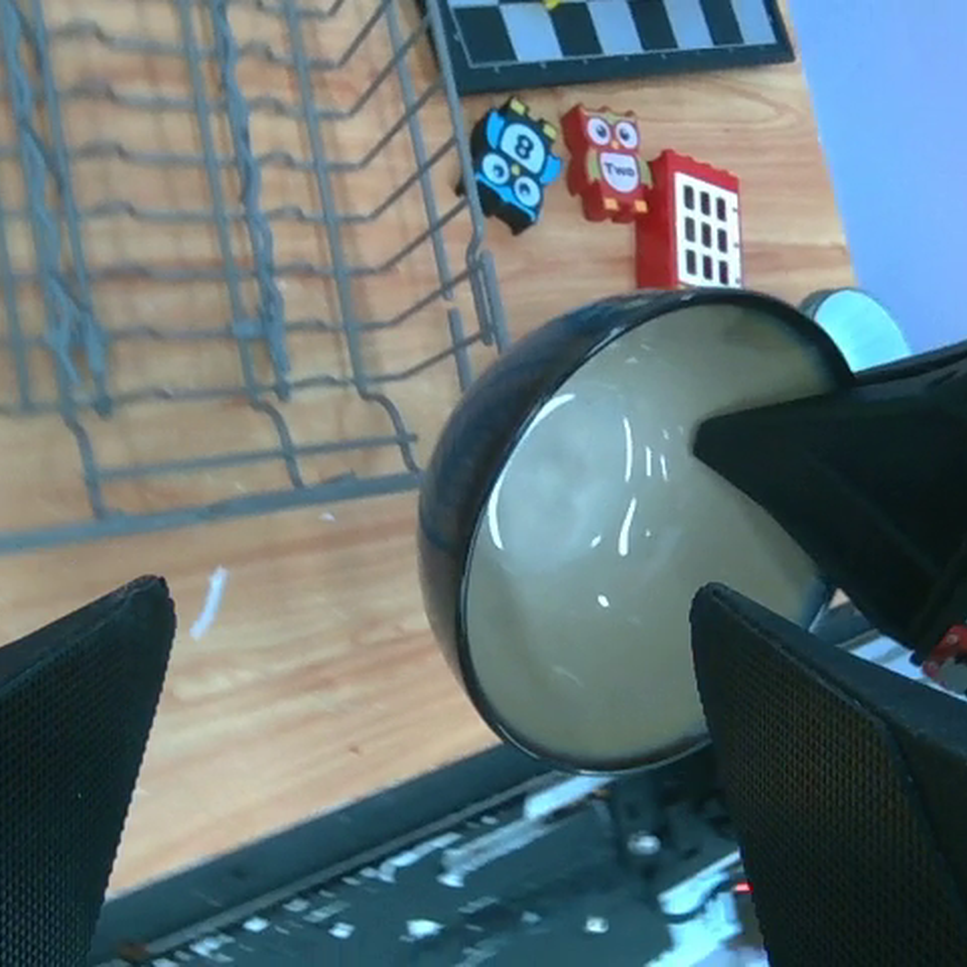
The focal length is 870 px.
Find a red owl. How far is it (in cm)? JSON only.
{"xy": [601, 131], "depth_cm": 53.8}
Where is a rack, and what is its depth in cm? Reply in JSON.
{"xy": [27, 270], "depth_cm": 37.9}
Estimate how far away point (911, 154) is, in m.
0.672
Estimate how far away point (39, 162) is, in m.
0.388
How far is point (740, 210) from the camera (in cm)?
62.0
